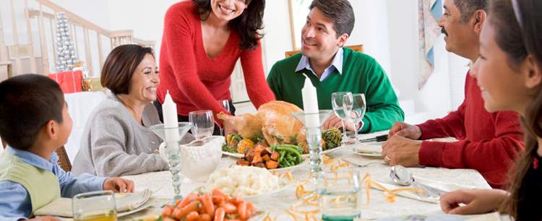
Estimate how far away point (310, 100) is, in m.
1.308
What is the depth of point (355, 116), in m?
1.862
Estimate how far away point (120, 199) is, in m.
1.358
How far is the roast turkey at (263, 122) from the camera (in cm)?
185.4
